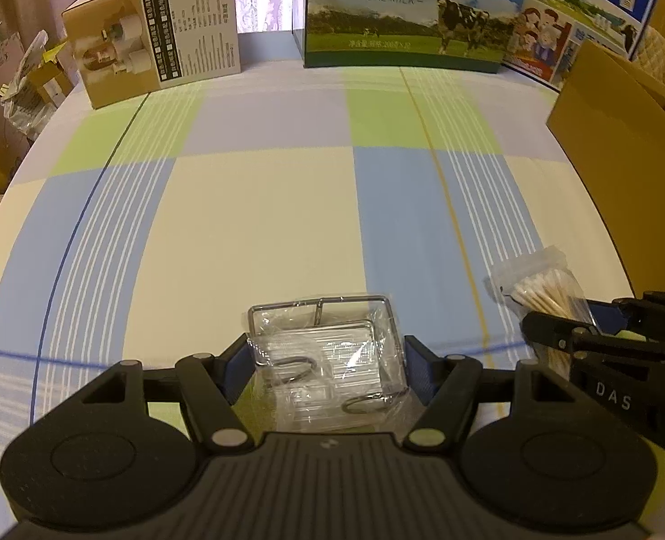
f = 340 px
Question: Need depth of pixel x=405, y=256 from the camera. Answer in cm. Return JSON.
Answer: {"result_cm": 21.2}

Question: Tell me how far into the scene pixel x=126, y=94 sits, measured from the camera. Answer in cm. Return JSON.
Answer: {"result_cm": 28.3}

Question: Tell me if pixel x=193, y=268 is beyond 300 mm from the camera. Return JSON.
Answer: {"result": false}

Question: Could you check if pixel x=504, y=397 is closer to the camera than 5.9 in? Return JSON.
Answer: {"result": true}

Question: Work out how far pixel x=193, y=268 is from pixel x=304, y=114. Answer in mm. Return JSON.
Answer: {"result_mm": 174}

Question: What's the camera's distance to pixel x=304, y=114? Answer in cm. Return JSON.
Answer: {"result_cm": 28.1}

